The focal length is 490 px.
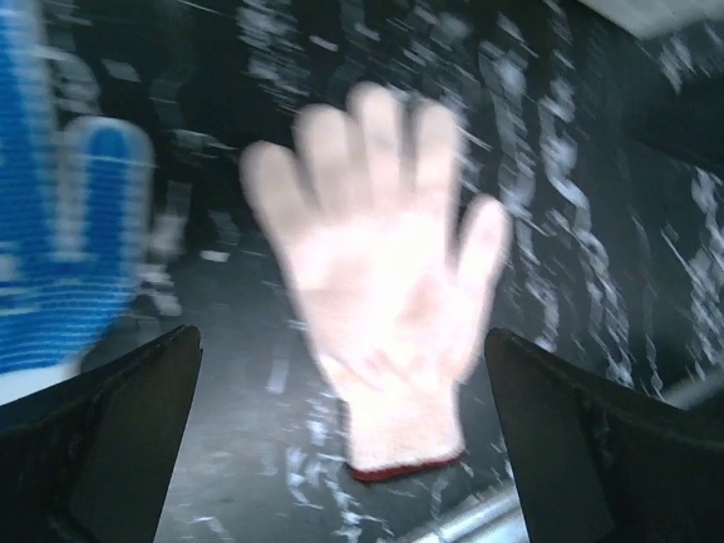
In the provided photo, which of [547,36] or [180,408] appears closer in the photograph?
[180,408]

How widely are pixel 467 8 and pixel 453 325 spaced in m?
0.189

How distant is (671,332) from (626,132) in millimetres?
157

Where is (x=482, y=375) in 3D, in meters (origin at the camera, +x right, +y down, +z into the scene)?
(0.076, 0.066, 0.313)

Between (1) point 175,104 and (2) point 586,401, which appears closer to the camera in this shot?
(2) point 586,401

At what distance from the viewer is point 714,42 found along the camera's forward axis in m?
0.380

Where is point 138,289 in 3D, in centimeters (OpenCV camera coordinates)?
(-10.7, 0.8, 23.1)

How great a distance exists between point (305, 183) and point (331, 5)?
9.7 centimetres

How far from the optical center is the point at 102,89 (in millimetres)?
221

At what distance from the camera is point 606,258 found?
13.74 inches

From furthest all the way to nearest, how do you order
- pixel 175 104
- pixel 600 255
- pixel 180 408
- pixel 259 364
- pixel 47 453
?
pixel 600 255
pixel 259 364
pixel 175 104
pixel 180 408
pixel 47 453

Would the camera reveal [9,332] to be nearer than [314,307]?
Yes

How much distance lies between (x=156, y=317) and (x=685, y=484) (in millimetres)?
223

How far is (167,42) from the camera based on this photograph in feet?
0.756

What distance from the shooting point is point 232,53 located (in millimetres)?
243

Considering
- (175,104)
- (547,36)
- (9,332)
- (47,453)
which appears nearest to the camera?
(47,453)

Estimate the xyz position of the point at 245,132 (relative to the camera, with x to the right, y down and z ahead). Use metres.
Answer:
(-0.059, -0.070, 0.247)

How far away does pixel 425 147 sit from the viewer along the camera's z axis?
28.5 cm

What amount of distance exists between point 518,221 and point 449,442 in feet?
0.476

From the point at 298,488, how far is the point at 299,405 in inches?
1.85

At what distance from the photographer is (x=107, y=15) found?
22.0cm

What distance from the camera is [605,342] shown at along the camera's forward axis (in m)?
0.354

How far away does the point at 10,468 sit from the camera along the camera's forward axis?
64 mm
